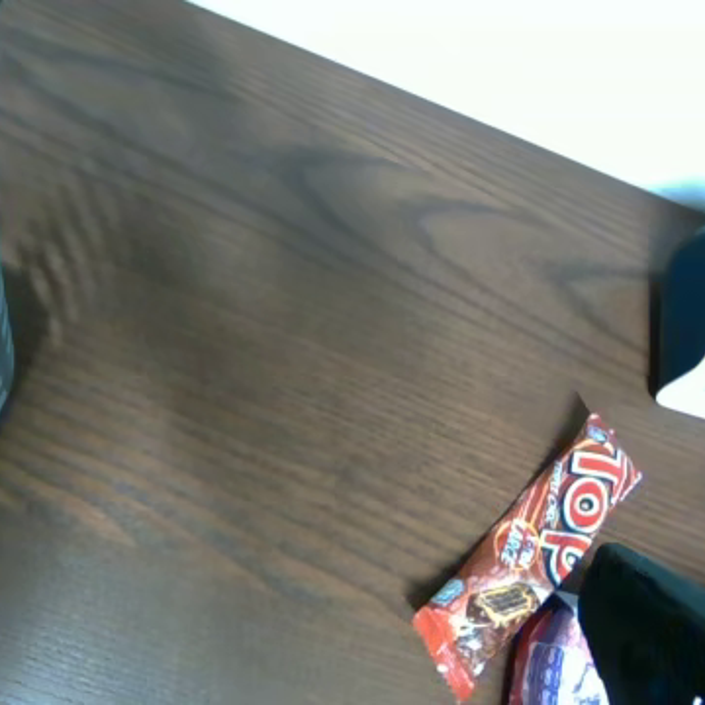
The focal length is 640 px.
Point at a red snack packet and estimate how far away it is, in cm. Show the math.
Location: (535, 545)
Edges: (435, 663), (616, 441)
Apparent size = √((616 - 435)² + (663 - 441)²) = 286 px
Actual size ≈ 16.2 cm
Depth = focal length × actual size / apparent size = 640 × 16.2 / 286 = 36.3 cm
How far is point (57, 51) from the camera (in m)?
0.408
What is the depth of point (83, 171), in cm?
38.5
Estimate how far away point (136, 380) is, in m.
0.351
